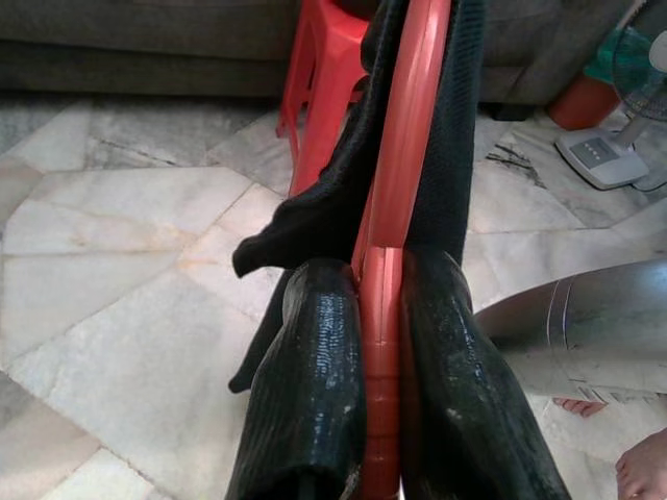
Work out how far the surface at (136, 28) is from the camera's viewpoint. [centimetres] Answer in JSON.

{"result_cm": 87.2}

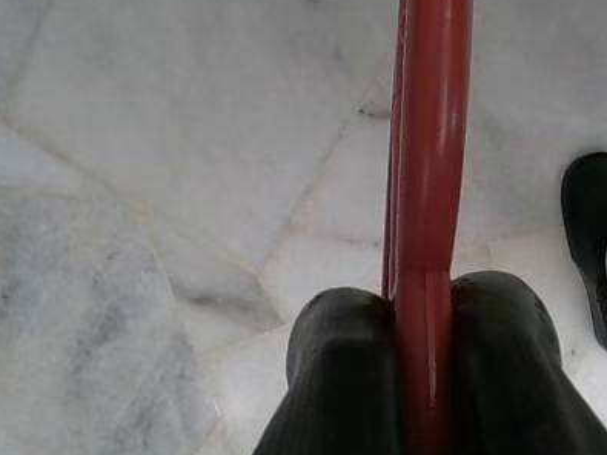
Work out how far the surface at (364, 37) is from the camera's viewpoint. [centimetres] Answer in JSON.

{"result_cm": 59.3}

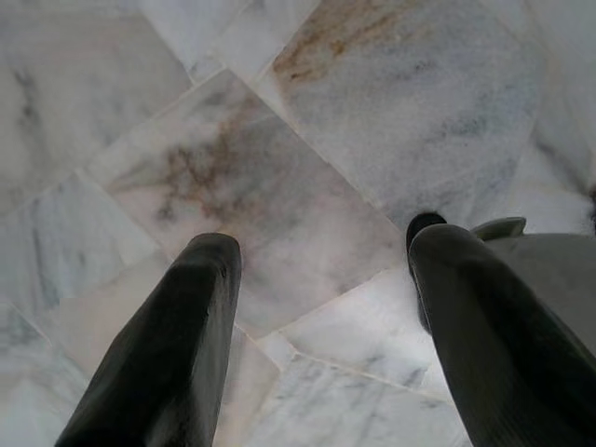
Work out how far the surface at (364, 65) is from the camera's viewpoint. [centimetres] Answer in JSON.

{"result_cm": 57.3}

